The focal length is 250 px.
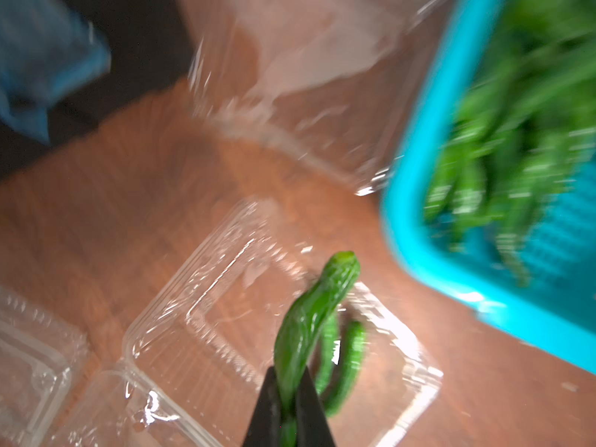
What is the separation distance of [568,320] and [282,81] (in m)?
0.227

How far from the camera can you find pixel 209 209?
206 millimetres

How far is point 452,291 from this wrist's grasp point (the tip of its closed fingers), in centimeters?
7.8

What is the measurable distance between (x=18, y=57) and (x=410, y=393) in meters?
0.321

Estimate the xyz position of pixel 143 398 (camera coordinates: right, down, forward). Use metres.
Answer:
(-0.129, 0.137, 0.203)

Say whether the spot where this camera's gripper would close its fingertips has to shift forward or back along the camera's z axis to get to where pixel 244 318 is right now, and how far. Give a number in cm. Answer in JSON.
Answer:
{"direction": "forward", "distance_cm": 11.4}

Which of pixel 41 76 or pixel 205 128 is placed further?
pixel 205 128

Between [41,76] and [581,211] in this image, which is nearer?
[41,76]

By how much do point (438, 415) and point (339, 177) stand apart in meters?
0.215

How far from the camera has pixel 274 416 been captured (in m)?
0.067

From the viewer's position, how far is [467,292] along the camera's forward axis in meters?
0.115

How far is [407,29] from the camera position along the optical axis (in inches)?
8.53

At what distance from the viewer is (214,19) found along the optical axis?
0.671ft

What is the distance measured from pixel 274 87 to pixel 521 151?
19.2 cm

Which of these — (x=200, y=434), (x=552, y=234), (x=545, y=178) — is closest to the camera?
(x=545, y=178)

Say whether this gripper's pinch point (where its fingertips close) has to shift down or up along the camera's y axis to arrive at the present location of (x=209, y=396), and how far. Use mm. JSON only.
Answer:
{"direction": "down", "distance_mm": 85}

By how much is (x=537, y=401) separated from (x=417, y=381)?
0.114 metres

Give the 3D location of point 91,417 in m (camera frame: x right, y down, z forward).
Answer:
(-0.172, 0.150, 0.200)

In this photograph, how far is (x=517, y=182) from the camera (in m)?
0.184

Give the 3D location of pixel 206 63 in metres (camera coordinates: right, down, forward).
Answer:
(-0.075, -0.123, 0.205)

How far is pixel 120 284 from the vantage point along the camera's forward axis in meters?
0.201

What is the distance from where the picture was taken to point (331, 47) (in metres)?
0.212

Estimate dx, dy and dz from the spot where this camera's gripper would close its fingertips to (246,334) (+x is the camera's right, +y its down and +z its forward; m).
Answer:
(-0.042, 0.036, 0.114)

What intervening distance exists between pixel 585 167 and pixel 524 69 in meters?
0.120

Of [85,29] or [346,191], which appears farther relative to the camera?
[346,191]

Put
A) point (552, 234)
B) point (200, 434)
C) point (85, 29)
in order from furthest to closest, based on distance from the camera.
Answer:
point (552, 234)
point (200, 434)
point (85, 29)

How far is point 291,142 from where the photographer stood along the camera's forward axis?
211 mm
